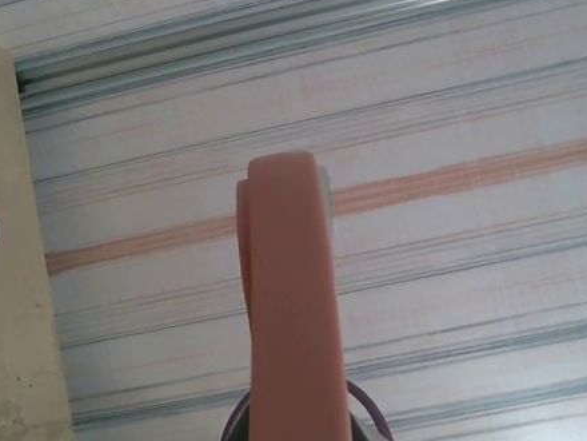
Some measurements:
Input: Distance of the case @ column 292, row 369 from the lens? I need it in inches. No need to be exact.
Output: The case @ column 292, row 369 sits about 3 in away.
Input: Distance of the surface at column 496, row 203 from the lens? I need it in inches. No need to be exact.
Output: The surface at column 496, row 203 sits about 27 in away.
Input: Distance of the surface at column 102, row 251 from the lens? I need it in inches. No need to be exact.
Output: The surface at column 102, row 251 sits about 28 in away.
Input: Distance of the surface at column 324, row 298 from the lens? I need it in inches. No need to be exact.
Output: The surface at column 324, row 298 sits about 3 in away.
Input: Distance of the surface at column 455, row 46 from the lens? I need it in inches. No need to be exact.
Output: The surface at column 455, row 46 sits about 28 in away.
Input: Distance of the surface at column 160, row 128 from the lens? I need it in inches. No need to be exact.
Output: The surface at column 160, row 128 sits about 29 in away.
